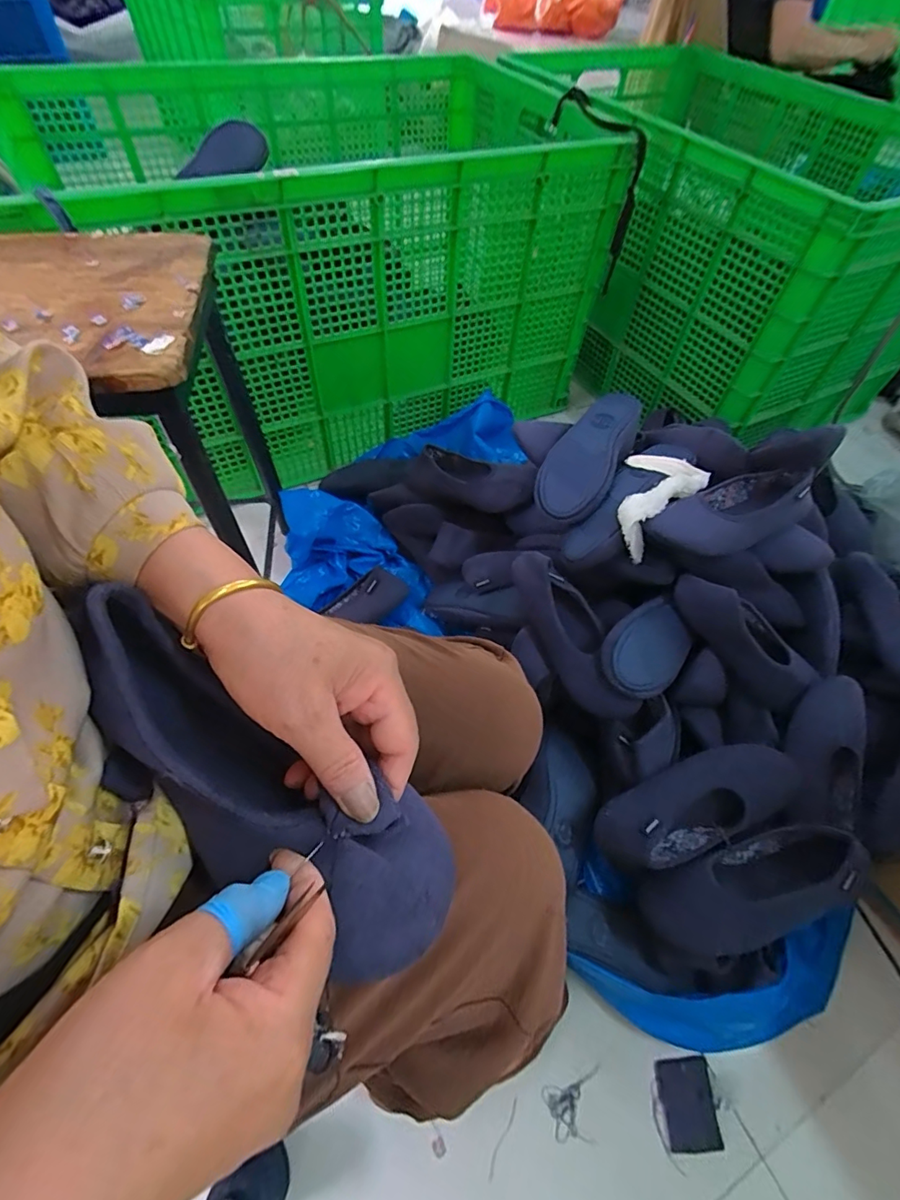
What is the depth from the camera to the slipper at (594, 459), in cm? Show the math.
Edges: (623, 393), (552, 519)
Actual size across the view ≈ 21.1 cm
Size in the image = √((623 - 552)² + (519 - 393)²) = 145 px
Focal length ≈ 490 px
Distance = focal length · actual size / size in the image = 490 · 21.1 / 145 = 71.3 cm
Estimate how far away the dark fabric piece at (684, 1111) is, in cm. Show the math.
Edges: (676, 1057), (695, 1154)
Actual size across the view ≈ 11.4 cm
Size in the image = √((695 - 676)² + (1154 - 1057)²) = 99 px
Distance = focal length · actual size / size in the image = 490 · 11.4 / 99 = 56.4 cm
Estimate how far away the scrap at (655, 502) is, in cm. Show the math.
Edges: (707, 472), (630, 559)
Actual size across the view ≈ 16.1 cm
Size in the image = √((707 - 630)² + (559 - 472)²) = 116 px
Distance = focal length · actual size / size in the image = 490 · 16.1 / 116 = 68.0 cm
